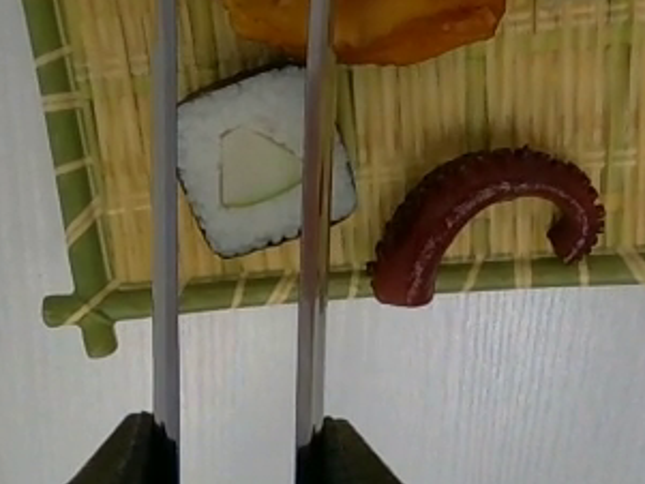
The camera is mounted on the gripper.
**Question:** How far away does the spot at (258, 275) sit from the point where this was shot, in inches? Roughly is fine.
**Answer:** 9 in

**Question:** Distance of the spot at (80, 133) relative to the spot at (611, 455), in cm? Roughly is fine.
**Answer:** 19 cm

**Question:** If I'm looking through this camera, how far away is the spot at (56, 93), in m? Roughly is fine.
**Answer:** 0.22 m

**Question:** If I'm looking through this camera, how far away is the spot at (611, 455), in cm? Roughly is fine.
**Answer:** 26 cm

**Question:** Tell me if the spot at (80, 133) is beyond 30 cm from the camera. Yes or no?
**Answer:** no

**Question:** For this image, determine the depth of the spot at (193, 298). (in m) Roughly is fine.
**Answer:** 0.23 m

